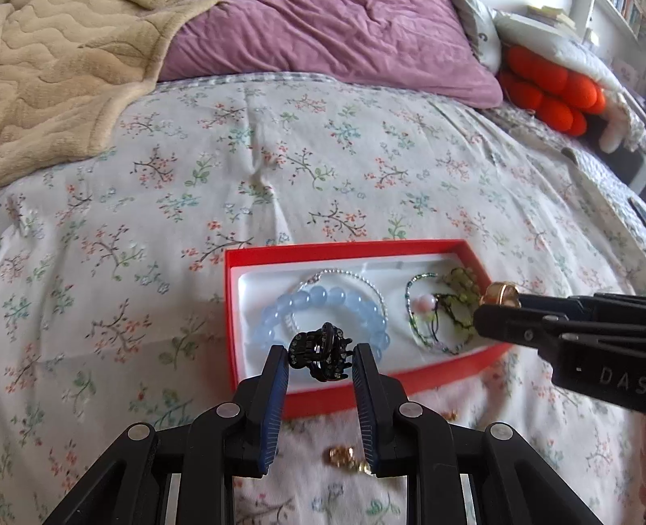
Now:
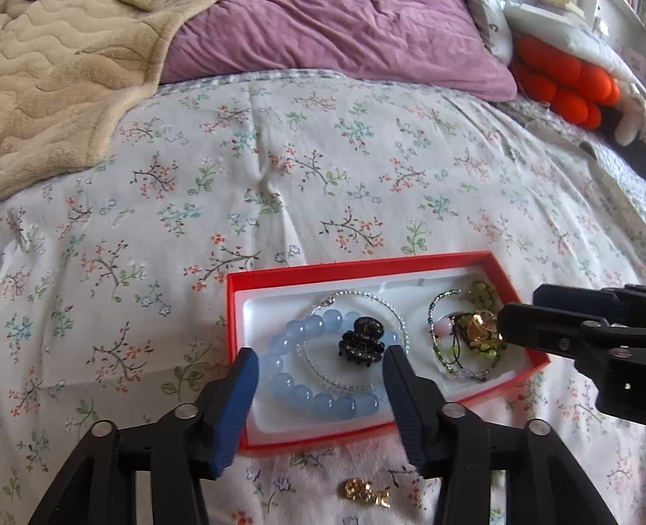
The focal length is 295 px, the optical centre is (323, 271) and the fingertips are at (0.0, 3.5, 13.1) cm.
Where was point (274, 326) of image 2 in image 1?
[266, 299]
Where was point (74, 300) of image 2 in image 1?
[74, 279]
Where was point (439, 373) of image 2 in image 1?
[416, 345]
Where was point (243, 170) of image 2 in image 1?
[238, 164]
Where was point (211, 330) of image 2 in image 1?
[207, 305]
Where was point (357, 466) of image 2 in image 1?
[341, 433]
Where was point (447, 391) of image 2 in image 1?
[424, 361]
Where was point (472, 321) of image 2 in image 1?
[447, 301]
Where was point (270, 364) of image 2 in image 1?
[263, 334]
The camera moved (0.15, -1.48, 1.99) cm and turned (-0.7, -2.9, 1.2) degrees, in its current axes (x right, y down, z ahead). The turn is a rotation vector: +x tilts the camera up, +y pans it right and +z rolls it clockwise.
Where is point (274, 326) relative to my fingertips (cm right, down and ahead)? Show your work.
In image 1: (266, 299)
Lens distortion: small
Without the rotation = (266, 299) rotated by (0.7, 2.9, -1.2) degrees = (282, 296)
Disparity in y = 296 - 326 = -30 px
Pixels from centre = 296 - 271 = 25 px
Depth = (focal length × move down - pixels from centre × move ahead) / disparity = (295 × (-1.48) - 25 × 1.99) / (-30) = (-436.6 - 49.75) / (-30) = -486.35 / (-30) = 16.2 cm
Right of the camera = (x - centre x) × depth / focal length = (274 - 323) × 16.2 / 295 = -2.7 cm
Down from the camera = (y - centre y) × depth / focal length = (326 - 271) × 16.2 / 295 = 3.0 cm
From the fingertips = (right, down, depth) - fingertips = (-2.7, 3.0, 16.2) - (0.0, 3.5, 13.1) = (-2.7, -0.5, 3.1) cm
Is that point where the fingertips would close? no
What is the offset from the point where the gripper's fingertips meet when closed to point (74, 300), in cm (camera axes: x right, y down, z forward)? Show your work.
In image 1: (74, 279)
Lens distortion: too large to triangulate
Depth by eye ≈ 18.0 cm
Right of the camera ≈ -20.9 cm
Down from the camera ≈ 2.4 cm
From the fingertips = (right, down, depth) - fingertips = (-20.9, 2.4, 18.0) - (0.0, 3.5, 13.1) = (-20.9, -1.1, 4.9) cm
Is that point where the fingertips would close? no
